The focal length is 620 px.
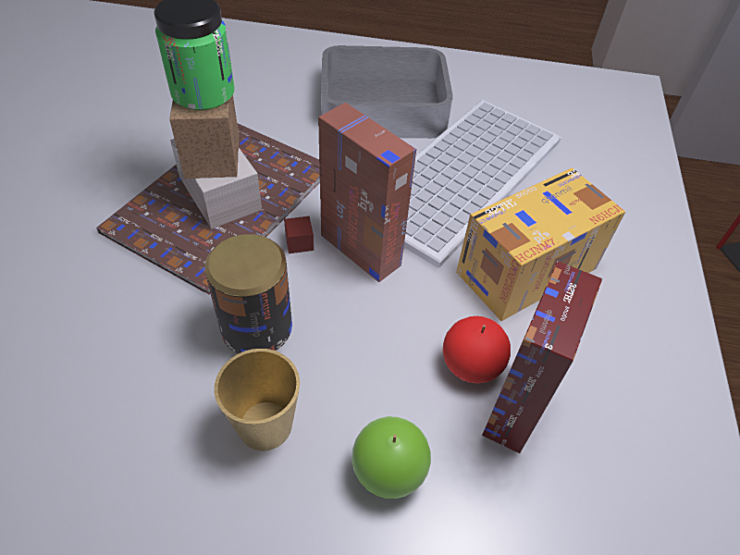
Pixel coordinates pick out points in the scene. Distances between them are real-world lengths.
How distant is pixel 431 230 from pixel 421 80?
32.8 cm

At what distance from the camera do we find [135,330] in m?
0.64

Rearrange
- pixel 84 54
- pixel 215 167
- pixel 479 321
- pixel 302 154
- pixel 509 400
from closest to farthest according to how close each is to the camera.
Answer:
pixel 509 400 → pixel 479 321 → pixel 215 167 → pixel 302 154 → pixel 84 54

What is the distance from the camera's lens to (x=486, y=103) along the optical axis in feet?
2.92

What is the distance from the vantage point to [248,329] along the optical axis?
58.5cm

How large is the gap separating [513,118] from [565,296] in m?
0.46

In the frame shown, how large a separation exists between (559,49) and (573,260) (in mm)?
1776

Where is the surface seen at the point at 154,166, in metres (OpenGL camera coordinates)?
(-0.279, 0.143, -0.799)

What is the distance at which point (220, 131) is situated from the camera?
0.64 metres

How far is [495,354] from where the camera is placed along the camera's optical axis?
22.77 inches

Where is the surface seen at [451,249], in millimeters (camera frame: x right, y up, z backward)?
(95, 33, -715)

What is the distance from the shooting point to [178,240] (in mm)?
708

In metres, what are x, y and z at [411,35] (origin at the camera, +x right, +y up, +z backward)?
(0.147, 0.864, -2.199)

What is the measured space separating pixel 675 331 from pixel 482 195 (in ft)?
0.89

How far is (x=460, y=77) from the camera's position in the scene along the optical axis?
95.9 cm

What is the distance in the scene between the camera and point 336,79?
0.94 m

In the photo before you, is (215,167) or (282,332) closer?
(282,332)

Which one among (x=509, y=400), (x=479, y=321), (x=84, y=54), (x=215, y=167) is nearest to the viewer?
(x=509, y=400)

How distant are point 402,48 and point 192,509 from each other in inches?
26.95

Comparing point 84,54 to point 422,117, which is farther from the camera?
point 84,54

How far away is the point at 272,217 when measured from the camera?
2.418 feet

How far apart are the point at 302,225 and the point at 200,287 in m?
0.13

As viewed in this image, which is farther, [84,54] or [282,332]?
[84,54]
